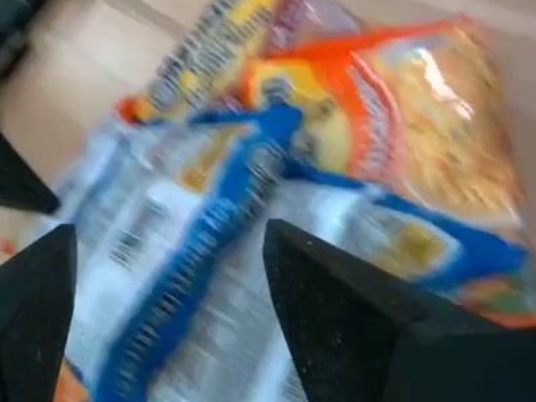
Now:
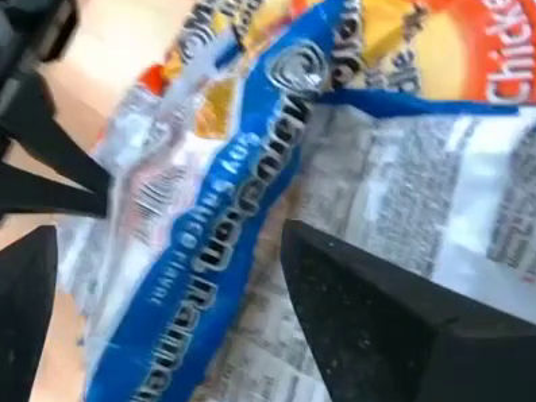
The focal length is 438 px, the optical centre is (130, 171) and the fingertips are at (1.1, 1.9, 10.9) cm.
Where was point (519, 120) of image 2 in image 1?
[357, 195]
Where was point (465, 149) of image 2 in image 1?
[318, 210]
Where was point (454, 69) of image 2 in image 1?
[339, 149]
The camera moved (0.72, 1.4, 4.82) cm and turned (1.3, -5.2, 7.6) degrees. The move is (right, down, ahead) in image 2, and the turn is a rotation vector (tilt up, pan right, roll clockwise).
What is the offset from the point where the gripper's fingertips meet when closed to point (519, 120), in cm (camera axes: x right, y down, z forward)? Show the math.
In image 1: (357, 195)
Lens distortion: small
Without the rotation = (357, 195) rotated by (-1.3, 5.2, -7.6) degrees = (412, 172)
Parallax in x = 412 - 519 = -107 px
Pixels from centre = 412 - 130 = 282 px
Depth = (focal length * move right - pixels from centre * move ahead) / parallax = (438 * 0.72 - 282 * 4.82) / (-107) = (315.36 - 1359.24) / (-107) = -1043.88 / (-107) = 9.8 cm
Right of the camera ≈ 8.9 cm
Down from the camera ≈ -1.1 cm
From the fingertips = (right, down, depth) - fingertips = (8.9, -1.1, 9.8) - (1.1, 1.9, 10.9) = (7.8, -3.0, -1.1) cm
Would closing now pinch that exact spot? no
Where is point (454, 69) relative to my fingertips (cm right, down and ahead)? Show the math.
In image 1: (339, 149)
Lens distortion: small
Without the rotation = (339, 149) rotated by (-1.3, 5.2, -7.6) degrees = (385, 127)
Parallax in x = 385 - 454 = -69 px
Pixels from centre = 385 - 130 = 255 px
Depth = (focal length * move right - pixels from centre * move ahead) / parallax = (438 * 0.72 - 255 * 4.82) / (-69) = (315.36 - 1229.1) / (-69) = -913.74 / (-69) = 13.2 cm
Right of the camera ≈ 9.9 cm
Down from the camera ≈ -3.1 cm
From the fingertips = (right, down, depth) - fingertips = (9.9, -3.1, 13.2) - (1.1, 1.9, 10.9) = (8.8, -5.0, 2.3) cm
Would closing now pinch that exact spot? no
